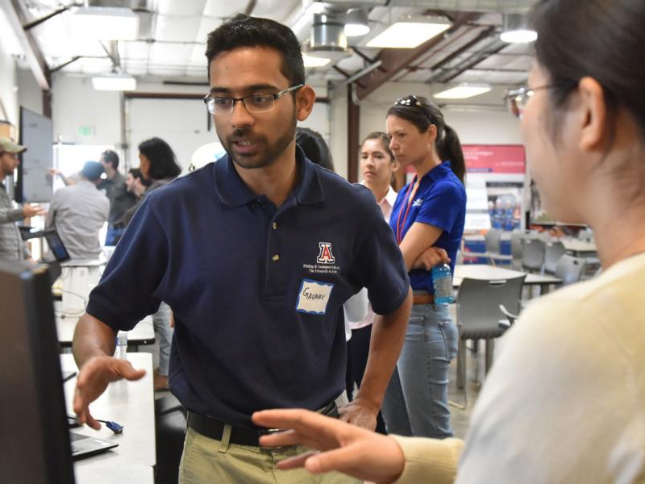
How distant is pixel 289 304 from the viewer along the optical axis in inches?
55.5

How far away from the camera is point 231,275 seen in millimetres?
1382

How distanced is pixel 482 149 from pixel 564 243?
555cm

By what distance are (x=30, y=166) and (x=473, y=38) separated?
629 cm

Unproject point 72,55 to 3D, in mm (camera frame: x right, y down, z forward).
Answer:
(-3807, -2839, 10381)

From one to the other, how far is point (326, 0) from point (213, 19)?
116 inches

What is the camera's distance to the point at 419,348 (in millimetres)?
2803

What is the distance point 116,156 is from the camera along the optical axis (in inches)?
355

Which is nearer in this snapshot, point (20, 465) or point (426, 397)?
point (20, 465)

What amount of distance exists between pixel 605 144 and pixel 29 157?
7.62 metres

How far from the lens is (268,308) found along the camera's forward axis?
1.40m

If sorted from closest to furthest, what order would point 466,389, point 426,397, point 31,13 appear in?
point 426,397 → point 466,389 → point 31,13

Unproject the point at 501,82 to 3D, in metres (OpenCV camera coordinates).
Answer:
(3.45, -3.07, 13.08)

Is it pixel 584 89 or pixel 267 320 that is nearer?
pixel 584 89

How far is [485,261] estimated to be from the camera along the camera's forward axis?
12.1m

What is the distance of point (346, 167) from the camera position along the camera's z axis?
12.8 metres

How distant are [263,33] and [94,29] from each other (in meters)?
5.87

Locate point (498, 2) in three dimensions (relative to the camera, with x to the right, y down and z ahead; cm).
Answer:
(162, -220, 623)

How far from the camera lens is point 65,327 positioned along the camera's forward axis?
130 inches

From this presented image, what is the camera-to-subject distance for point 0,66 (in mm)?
9002

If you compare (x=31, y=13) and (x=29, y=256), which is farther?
(x=31, y=13)

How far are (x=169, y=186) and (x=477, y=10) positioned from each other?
5.50 m

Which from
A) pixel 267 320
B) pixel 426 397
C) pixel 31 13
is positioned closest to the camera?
pixel 267 320
